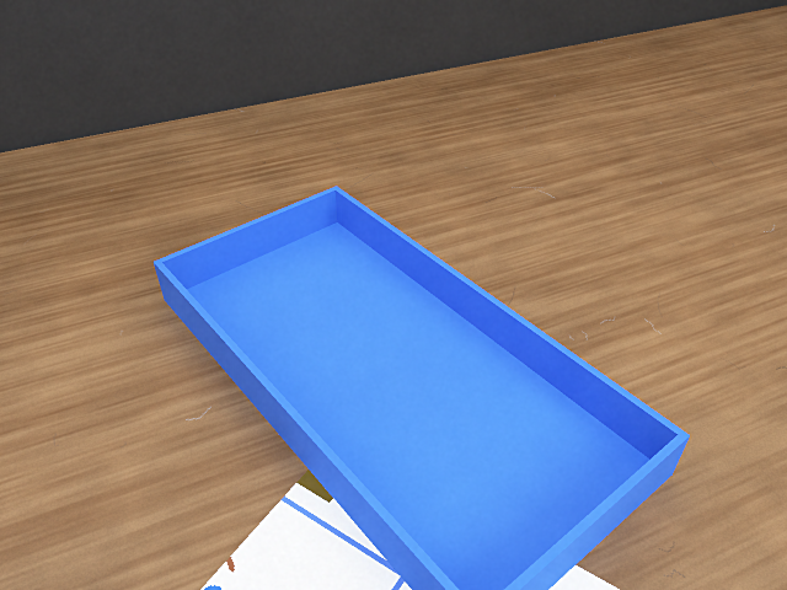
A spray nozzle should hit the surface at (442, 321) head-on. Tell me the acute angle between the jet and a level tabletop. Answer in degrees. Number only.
90
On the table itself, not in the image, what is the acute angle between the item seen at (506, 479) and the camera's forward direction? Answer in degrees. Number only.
39
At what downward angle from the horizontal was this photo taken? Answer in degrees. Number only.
41
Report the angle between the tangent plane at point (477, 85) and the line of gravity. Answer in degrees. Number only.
90
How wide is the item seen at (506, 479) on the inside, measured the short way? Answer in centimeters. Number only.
11
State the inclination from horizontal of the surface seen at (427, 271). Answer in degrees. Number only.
90
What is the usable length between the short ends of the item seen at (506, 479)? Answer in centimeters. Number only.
24
